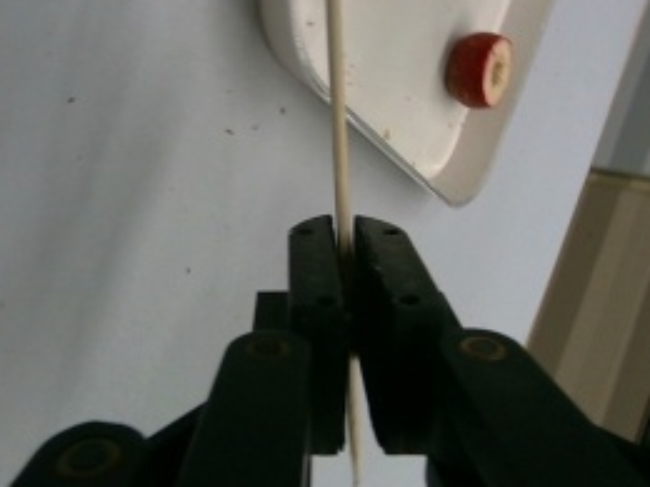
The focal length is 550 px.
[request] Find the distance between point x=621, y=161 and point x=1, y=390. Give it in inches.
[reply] 60.7
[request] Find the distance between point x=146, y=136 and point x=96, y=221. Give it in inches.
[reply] 0.9
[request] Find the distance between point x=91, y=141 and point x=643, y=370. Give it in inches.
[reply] 57.1
